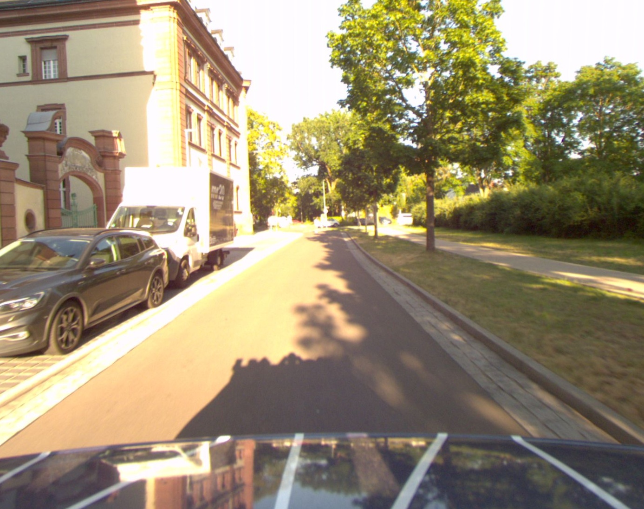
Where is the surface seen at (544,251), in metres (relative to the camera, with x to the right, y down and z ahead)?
(7.78, -0.17, 15.45)

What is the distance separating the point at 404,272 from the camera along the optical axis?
11919 millimetres

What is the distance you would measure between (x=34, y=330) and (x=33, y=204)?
1246 cm

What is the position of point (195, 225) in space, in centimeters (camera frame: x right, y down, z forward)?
(-350, -81, 1131)

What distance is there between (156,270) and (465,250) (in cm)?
1383

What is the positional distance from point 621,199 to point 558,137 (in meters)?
52.4

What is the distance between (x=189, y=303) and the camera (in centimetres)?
915

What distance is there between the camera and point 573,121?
55.8 metres

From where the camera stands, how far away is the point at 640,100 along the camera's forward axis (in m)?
50.9

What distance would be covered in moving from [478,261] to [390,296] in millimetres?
6061

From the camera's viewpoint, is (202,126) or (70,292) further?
(202,126)

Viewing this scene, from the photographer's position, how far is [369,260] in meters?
16.6

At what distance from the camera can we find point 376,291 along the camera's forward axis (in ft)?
31.9

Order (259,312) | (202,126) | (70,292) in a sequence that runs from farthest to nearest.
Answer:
(202,126)
(259,312)
(70,292)

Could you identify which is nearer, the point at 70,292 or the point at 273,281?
the point at 70,292

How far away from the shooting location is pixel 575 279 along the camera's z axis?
9744 millimetres

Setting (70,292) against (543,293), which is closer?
(70,292)

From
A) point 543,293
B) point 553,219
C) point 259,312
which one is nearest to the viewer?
point 259,312

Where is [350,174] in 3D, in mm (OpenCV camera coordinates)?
(1554, -4668, 24448)

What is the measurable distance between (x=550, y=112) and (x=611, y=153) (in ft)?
37.2

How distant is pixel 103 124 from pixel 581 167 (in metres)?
57.6

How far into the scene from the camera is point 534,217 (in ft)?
61.9

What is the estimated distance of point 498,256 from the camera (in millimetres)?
15603
